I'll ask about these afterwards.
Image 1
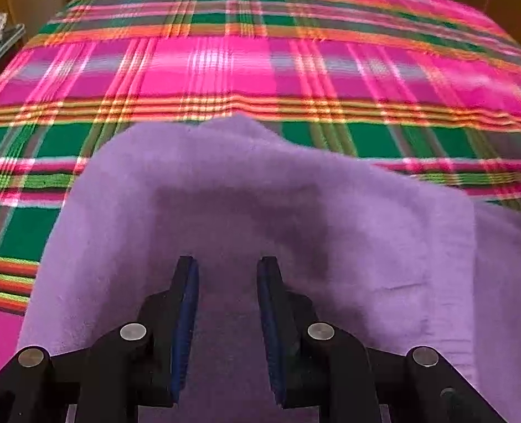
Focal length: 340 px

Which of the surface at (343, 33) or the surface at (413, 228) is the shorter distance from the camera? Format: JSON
{"result": "surface at (413, 228)"}
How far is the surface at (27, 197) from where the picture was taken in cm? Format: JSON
{"result_cm": 17.7}
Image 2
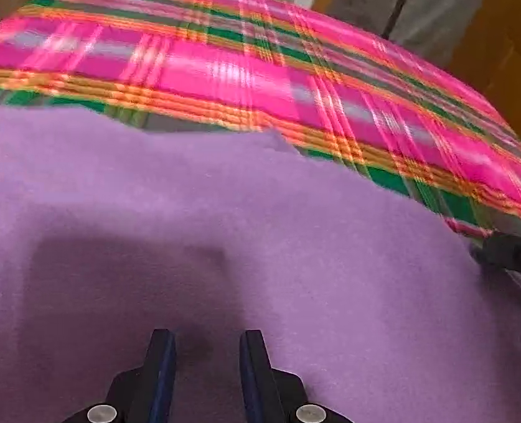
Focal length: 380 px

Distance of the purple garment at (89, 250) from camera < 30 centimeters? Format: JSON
{"result": true}
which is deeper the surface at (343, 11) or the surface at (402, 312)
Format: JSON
{"result": "surface at (343, 11)"}
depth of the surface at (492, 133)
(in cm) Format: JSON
{"result_cm": 50.5}
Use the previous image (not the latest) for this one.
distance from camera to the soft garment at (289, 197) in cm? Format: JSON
{"result_cm": 15.0}
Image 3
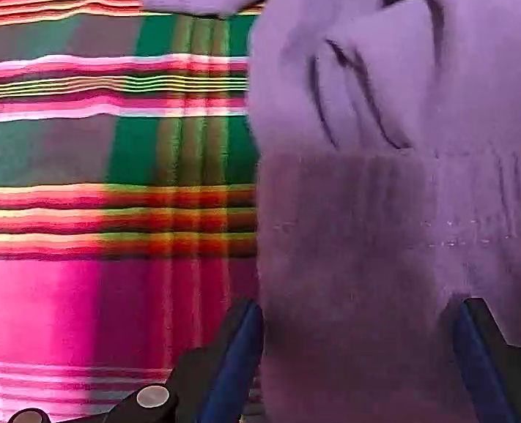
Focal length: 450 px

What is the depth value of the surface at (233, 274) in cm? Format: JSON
{"result_cm": 15.9}
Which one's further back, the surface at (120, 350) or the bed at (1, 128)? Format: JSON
{"result": "bed at (1, 128)"}
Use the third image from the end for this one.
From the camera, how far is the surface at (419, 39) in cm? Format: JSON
{"result_cm": 35.6}
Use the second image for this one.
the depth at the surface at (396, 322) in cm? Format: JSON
{"result_cm": 16.5}
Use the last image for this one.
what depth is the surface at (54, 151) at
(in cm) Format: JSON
{"result_cm": 17.9}
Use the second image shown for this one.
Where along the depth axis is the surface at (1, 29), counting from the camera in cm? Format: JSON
{"result_cm": 25.6}
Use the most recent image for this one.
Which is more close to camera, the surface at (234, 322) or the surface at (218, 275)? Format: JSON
{"result": "surface at (234, 322)"}
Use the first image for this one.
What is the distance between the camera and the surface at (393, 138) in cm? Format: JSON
{"result_cm": 23.5}
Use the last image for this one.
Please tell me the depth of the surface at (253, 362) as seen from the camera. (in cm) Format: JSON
{"result_cm": 11.1}
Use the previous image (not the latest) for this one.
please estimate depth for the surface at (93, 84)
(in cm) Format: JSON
{"result_cm": 23.4}
